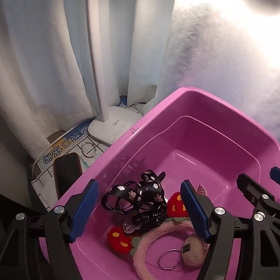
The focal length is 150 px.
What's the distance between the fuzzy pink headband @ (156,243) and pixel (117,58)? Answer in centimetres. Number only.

50.1

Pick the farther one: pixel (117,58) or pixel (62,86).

pixel (117,58)

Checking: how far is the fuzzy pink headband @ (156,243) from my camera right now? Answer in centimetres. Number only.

24.8

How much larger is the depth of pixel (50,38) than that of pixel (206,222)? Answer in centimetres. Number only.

12.4

